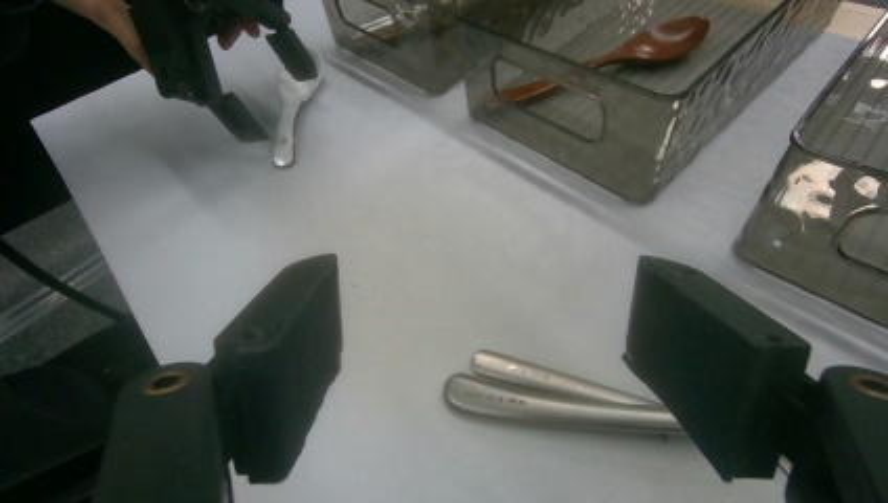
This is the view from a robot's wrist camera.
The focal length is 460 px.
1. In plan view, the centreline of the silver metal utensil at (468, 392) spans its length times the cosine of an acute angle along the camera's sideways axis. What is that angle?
13 degrees.
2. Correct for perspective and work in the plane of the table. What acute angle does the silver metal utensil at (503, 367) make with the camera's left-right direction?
19 degrees.
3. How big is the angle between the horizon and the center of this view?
53 degrees.
